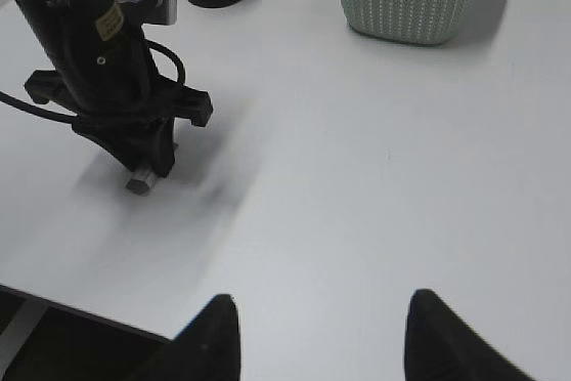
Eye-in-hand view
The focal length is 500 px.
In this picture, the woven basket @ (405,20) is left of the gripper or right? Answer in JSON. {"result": "right"}
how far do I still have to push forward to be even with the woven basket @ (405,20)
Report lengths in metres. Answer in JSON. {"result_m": 0.434}
